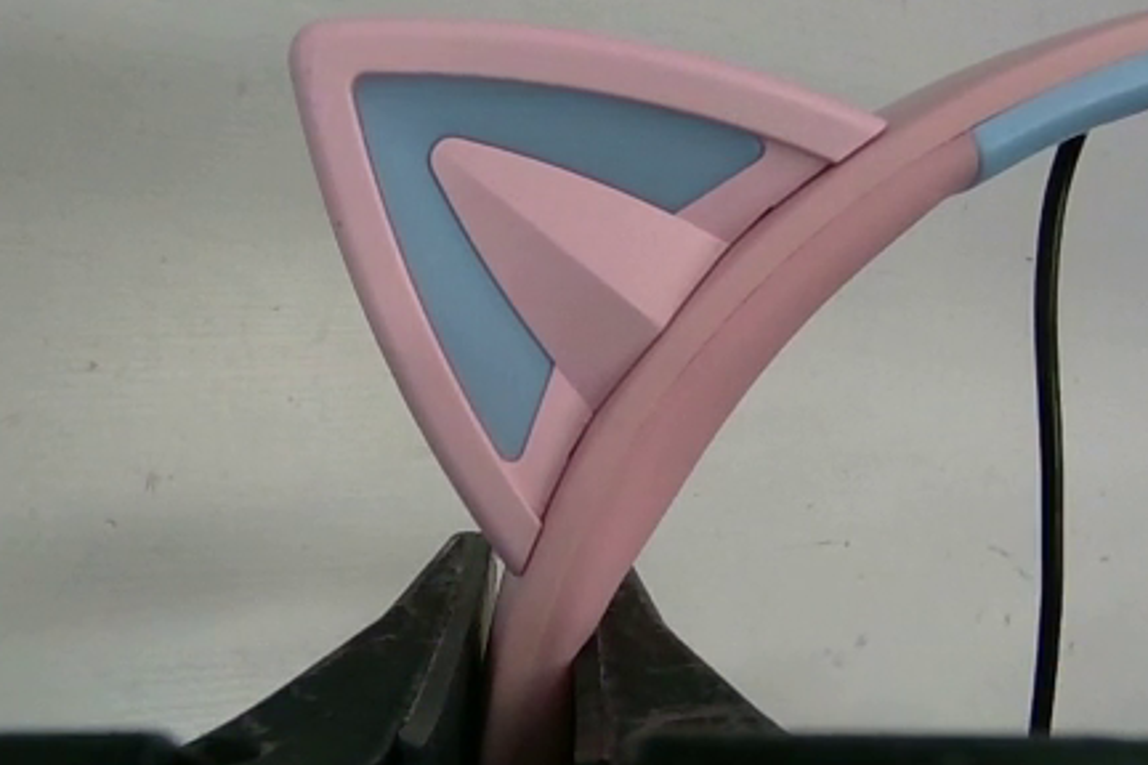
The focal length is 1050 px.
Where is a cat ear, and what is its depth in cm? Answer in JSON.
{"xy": [535, 187], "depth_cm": 9.8}
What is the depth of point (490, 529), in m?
0.10
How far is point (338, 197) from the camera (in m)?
0.10
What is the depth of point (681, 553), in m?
0.47
